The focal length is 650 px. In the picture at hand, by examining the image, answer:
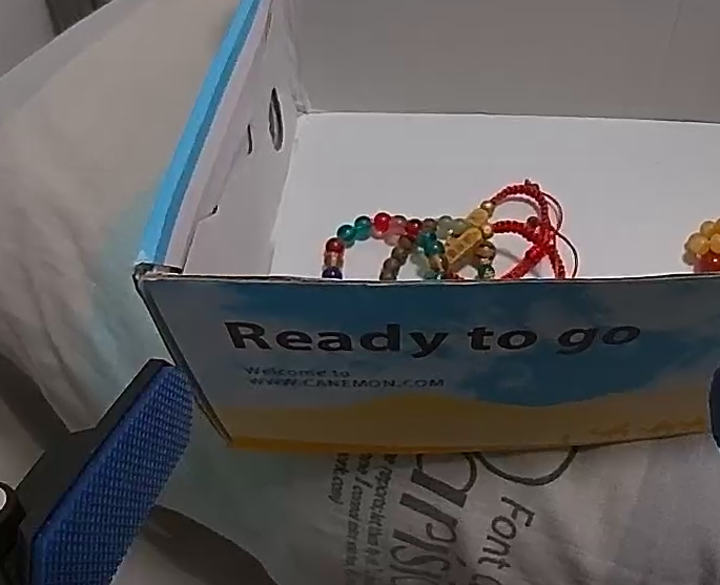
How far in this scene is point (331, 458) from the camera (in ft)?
0.938

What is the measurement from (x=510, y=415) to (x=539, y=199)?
0.477 feet

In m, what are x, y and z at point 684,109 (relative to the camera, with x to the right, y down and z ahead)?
(0.214, -0.117, 0.377)

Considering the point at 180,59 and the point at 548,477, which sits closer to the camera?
the point at 548,477

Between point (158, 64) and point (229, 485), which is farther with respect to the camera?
point (158, 64)

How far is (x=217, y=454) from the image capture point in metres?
0.317

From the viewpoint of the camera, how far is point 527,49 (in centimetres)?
35.5

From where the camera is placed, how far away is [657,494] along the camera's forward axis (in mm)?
247

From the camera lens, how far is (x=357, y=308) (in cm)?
17.8

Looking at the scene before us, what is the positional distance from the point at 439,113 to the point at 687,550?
290 millimetres

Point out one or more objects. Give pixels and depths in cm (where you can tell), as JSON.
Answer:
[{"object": "shoebox", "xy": [559, 353], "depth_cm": 19.5}, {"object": "multicolour bracelets", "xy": [454, 237]}]

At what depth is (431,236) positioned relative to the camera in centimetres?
30.9

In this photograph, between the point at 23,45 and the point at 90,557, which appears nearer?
the point at 90,557

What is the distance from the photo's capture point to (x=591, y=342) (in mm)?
190

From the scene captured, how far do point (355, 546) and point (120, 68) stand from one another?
0.355 m

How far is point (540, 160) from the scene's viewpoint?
0.364 meters

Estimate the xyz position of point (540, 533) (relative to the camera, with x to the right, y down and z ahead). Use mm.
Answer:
(74, 106, 259)

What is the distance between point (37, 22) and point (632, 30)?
0.870m
